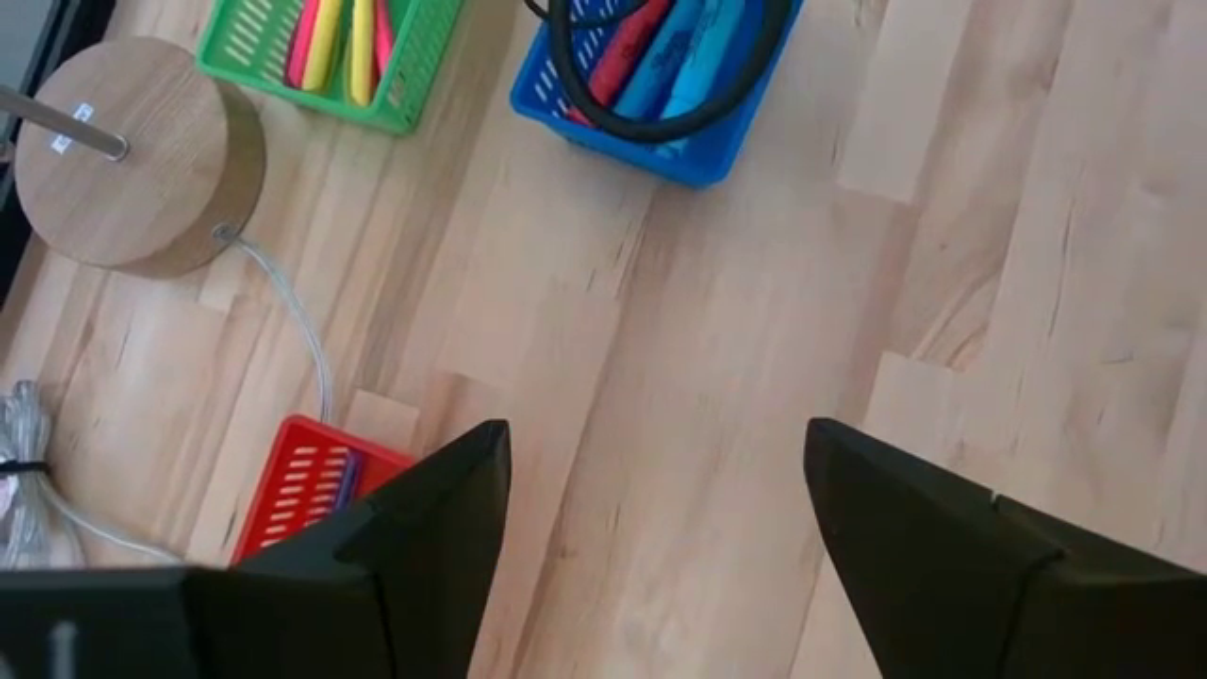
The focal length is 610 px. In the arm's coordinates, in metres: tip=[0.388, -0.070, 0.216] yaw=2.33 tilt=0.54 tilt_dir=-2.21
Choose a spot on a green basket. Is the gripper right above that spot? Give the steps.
Green basket: at (246, 44)
Going straight down, the gripper lands at: (673, 457)
Gap right in the picture ~ -0.236 m
Gap up in the picture ~ 0.234 m
Picture right, in the arm's axes = (cos(yaw), sin(yaw)) = (cos(2.33), sin(2.33)) = (-0.688, 0.725)
Picture up, in the arm's axes = (-sin(yaw), cos(yaw)) = (-0.725, -0.688)
Move = gap right * picture right + gap up * picture up = -0.236 * (-0.688, 0.725) + 0.234 * (-0.725, -0.688) = (-0.007, -0.332) m
Target = tip + move = (0.388, -0.070) + (-0.007, -0.332) = (0.381, -0.402) m
Length of the move = sqrt((-0.007)**2 + (-0.332)**2) = 0.332 m
Lined up (within 0.02 m)? 0.332 >= 0.02, so no
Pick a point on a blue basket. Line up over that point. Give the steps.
Blue basket: at (702, 166)
Going straight down, the gripper lands at: (673, 457)
Gap right in the picture ~ 0.018 m
Gap up in the picture ~ 0.136 m
Picture right, in the arm's axes = (cos(yaw), sin(yaw)) = (cos(2.33), sin(2.33)) = (-0.688, 0.725)
Picture up, in the arm's axes = (-sin(yaw), cos(yaw)) = (-0.725, -0.688)
Move = gap right * picture right + gap up * picture up = 0.018 * (-0.688, 0.725) + 0.136 * (-0.725, -0.688) = (-0.111, -0.081) m
Target = tip + move = (0.388, -0.070) + (-0.111, -0.081) = (0.277, -0.151) m
Length of the move = sqrt((-0.111)**2 + (-0.081)**2) = 0.137 m
Lined up already (within 0.02 m)? 0.137 >= 0.02, so no
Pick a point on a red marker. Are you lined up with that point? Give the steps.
Red marker: at (634, 34)
Going straight down, the gripper lands at: (673, 457)
Gap right in the picture ~ -0.015 m
Gap up in the picture ~ 0.229 m
Picture right, in the arm's axes = (cos(yaw), sin(yaw)) = (cos(2.33), sin(2.33)) = (-0.688, 0.725)
Picture up, in the arm's axes = (-sin(yaw), cos(yaw)) = (-0.725, -0.688)
Move = gap right * picture right + gap up * picture up = -0.015 * (-0.688, 0.725) + 0.229 * (-0.725, -0.688) = (-0.156, -0.168) m
Target = tip + move = (0.388, -0.070) + (-0.156, -0.168) = (0.232, -0.238) m
Length of the move = sqrt((-0.156)**2 + (-0.168)**2) = 0.229 m
Lined up (within 0.02 m)? 0.229 >= 0.02, so no
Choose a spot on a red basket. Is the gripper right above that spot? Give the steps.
Red basket: at (308, 461)
Going straight down, the gripper lands at: (673, 457)
Gap right in the picture ~ -0.185 m
Gap up in the picture ~ -0.001 m
Picture right, in the arm's axes = (cos(yaw), sin(yaw)) = (cos(2.33), sin(2.33)) = (-0.688, 0.725)
Picture up, in the arm's axes = (-sin(yaw), cos(yaw)) = (-0.725, -0.688)
Move = gap right * picture right + gap up * picture up = -0.185 * (-0.688, 0.725) + (-0.001) * (-0.725, -0.688) = (0.128, -0.133) m
Target = tip + move = (0.388, -0.070) + (0.128, -0.133) = (0.516, -0.203) m
Length of the move = sqrt(0.128**2 + (-0.133)**2) = 0.185 m
Lined up (within 0.02 m)? 0.185 >= 0.02, so no
